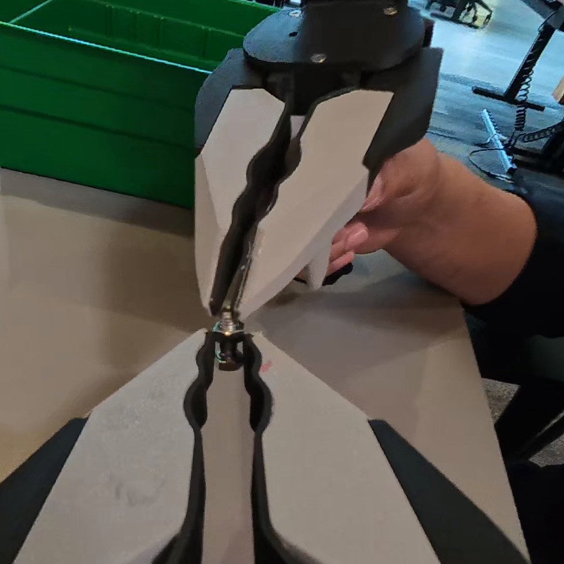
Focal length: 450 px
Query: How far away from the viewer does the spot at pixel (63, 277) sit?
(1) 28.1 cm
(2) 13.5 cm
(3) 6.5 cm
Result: (1) 28.1 cm
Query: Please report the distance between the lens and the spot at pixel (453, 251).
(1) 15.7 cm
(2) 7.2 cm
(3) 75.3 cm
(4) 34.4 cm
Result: (4) 34.4 cm
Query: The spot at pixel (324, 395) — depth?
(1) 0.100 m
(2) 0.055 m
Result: (1) 0.100 m
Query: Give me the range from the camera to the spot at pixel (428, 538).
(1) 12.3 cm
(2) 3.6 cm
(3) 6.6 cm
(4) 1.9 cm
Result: (3) 6.6 cm
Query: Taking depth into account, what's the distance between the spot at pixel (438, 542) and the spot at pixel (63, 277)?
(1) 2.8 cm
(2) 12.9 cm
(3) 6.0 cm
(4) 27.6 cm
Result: (4) 27.6 cm
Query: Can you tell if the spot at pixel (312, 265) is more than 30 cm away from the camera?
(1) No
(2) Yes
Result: (1) No
